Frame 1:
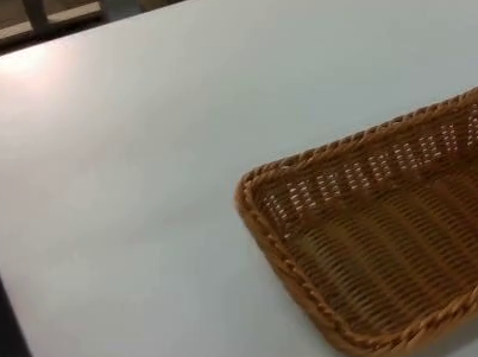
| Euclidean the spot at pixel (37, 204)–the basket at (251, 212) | 223 mm |
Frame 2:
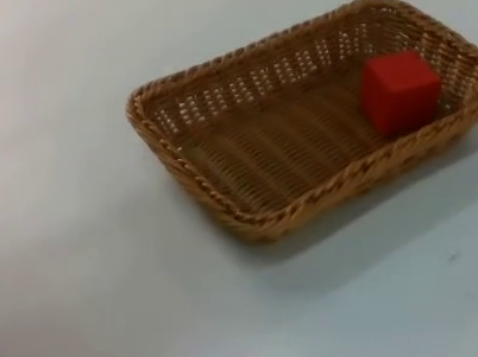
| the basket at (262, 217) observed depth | 510 mm |
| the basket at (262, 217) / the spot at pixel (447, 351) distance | 159 mm |
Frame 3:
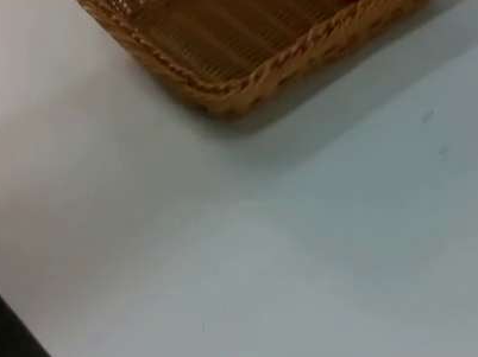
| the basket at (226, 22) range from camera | 609 mm |
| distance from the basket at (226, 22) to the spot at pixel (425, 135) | 195 mm |
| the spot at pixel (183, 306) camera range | 450 mm |
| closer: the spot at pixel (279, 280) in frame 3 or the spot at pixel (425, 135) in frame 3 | the spot at pixel (279, 280) in frame 3 |
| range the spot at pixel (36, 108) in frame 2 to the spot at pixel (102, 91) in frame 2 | 63 mm |
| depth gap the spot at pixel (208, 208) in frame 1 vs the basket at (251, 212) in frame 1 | 104 mm |
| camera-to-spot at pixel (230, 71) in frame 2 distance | 638 mm |
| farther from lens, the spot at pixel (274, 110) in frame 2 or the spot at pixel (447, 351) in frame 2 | the spot at pixel (274, 110) in frame 2 |
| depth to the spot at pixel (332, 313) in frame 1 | 461 mm |
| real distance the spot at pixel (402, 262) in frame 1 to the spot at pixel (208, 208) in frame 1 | 177 mm |
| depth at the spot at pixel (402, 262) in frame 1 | 544 mm |
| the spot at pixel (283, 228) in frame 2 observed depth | 515 mm |
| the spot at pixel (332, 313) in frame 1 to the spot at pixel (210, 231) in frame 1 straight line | 174 mm |
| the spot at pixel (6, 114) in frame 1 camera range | 754 mm |
